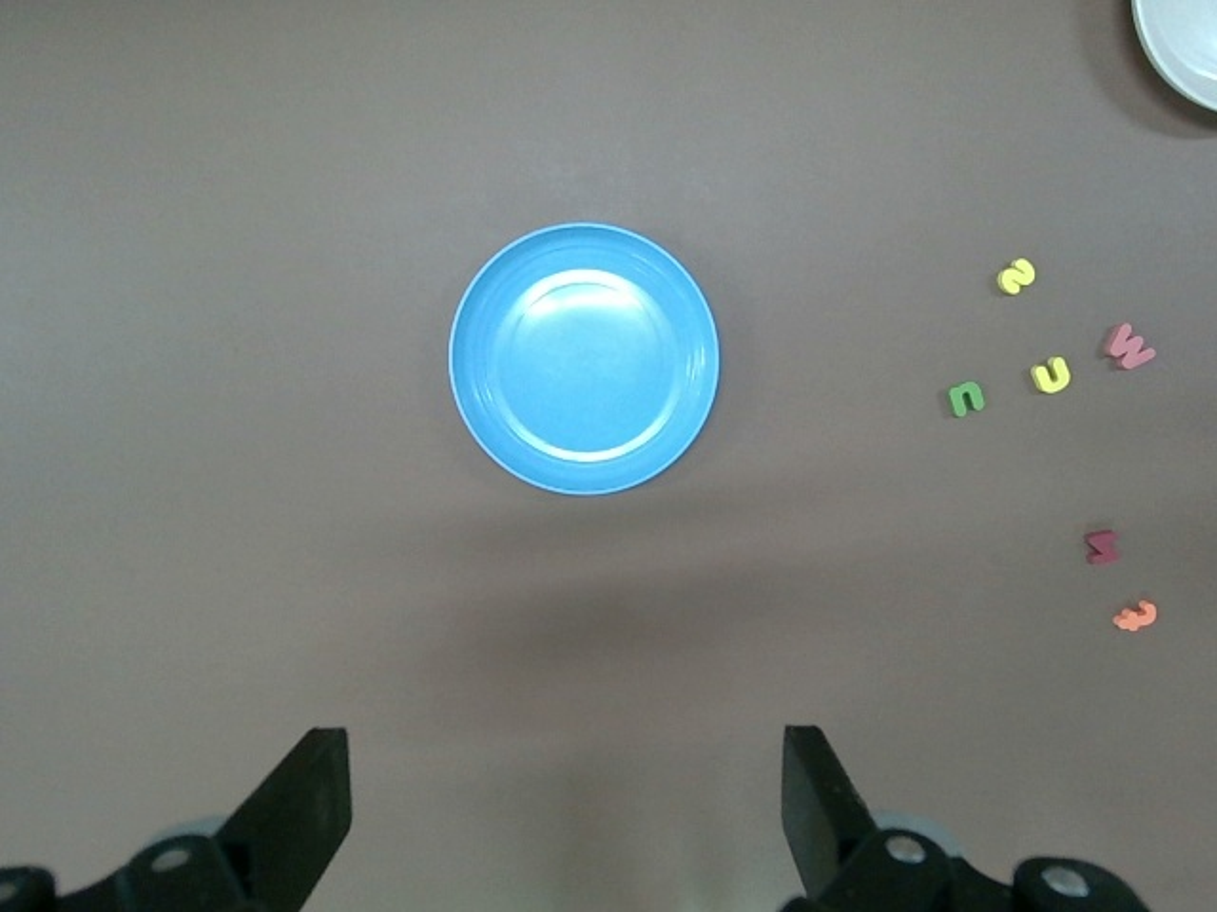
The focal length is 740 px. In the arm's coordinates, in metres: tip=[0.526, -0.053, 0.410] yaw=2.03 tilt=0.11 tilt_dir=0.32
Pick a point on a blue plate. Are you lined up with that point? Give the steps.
Blue plate: pixel (584, 341)
Where the gripper would land: (608, 439)
Error right in the picture ≈ -0.016 m
Error up in the picture ≈ 0.075 m
Picture right, in the arm's axes = (cos(yaw), sin(yaw)) = (cos(2.03), sin(2.03)) = (-0.443, 0.896)
Picture up, in the arm's axes = (-sin(yaw), cos(yaw)) = (-0.896, -0.443)
Move = error right × picture right + error up × picture up = -0.016 × (-0.443, 0.896) + 0.075 × (-0.896, -0.443) = (-0.060, -0.048) m
Target = tip + move = (0.526, -0.053) + (-0.060, -0.048) = (0.466, -0.101) m
Length of the move = √((-0.060)² + (-0.048)²) = 0.077 m
Lined up (within 0.02 m)? 0.077 ≥ 0.02, so no
